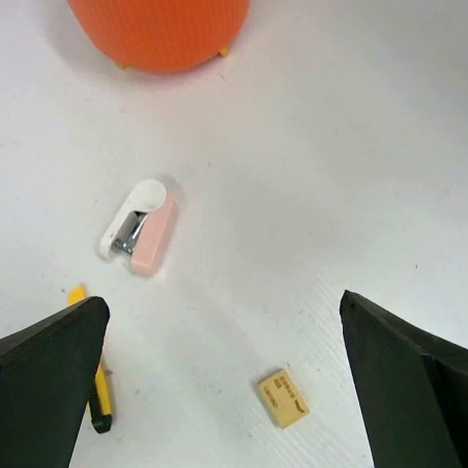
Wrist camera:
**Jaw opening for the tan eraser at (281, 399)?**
1.0 inches

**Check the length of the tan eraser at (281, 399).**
1.4 inches

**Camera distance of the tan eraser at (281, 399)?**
10.6 inches

